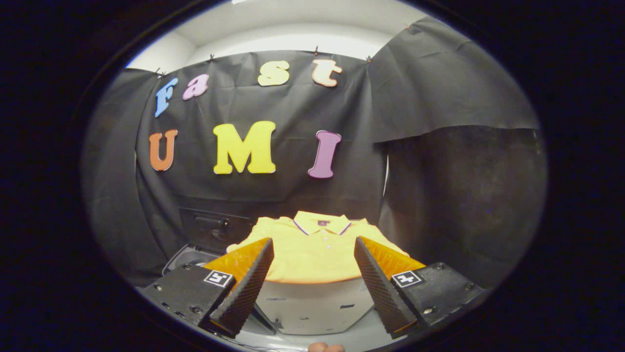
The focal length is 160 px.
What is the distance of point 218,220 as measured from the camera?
1.585ft

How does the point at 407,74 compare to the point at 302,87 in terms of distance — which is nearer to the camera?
the point at 407,74

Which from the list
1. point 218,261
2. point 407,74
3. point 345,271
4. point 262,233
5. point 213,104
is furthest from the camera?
point 213,104

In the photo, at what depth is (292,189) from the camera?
2.720 ft

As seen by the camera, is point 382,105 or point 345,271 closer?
point 345,271

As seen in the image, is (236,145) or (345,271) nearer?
(345,271)

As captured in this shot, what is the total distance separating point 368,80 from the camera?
0.775m

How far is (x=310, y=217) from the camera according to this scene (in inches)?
17.59

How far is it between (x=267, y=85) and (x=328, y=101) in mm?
372

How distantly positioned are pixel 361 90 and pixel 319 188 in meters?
0.720

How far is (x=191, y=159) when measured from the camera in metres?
0.712

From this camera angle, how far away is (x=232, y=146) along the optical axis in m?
0.741

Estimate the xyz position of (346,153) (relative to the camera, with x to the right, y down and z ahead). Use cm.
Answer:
(15.6, -14.8, 81.4)

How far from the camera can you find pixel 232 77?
2.171 feet

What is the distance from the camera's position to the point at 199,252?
464 mm

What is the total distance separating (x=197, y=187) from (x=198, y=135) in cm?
35.5

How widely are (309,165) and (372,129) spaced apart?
41.7 cm

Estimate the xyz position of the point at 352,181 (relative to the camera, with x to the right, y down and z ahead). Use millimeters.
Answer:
(191, 21, 828)

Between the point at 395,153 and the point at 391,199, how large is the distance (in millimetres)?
270

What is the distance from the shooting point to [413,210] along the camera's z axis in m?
0.600

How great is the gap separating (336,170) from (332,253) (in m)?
0.597

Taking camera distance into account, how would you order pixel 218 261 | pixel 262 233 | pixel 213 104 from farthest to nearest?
pixel 213 104 > pixel 262 233 > pixel 218 261

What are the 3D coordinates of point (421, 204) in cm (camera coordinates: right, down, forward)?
(44.9, 13.2, 55.6)
